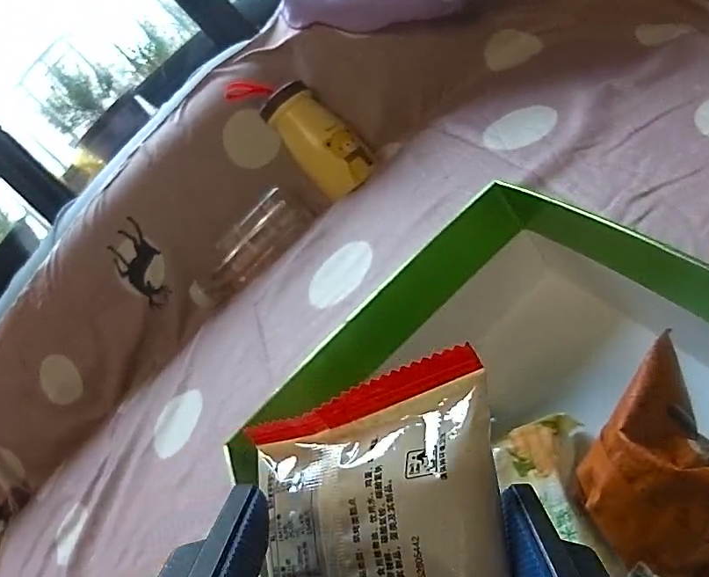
### how much further back is the surface at (18, 278) compared to the surface at (381, 350)
(in meters) No need to be exact. Answer in a sentence.
Along the viewing axis, the surface at (18, 278) lies beyond the surface at (381, 350) by 0.42 m.

### How far away does the surface at (640, 72) sit from the point where this was shot? (in meters) No need to be exact. Answer in a sentence.
Judging by eye, the surface at (640, 72) is 0.39 m from the camera.

### Length of the straight line joining the surface at (66, 5) and the surface at (465, 521)? (in meters) No need to be exact. Answer in a sentence.
The segment joining the surface at (66, 5) and the surface at (465, 521) has a length of 1.39 m.

### How much is the distance from the surface at (232, 259) to the surface at (381, 350)? (in meters) No need to be exact. Answer in a sentence.
Measured point to point, the surface at (232, 259) and the surface at (381, 350) are 0.35 m apart.

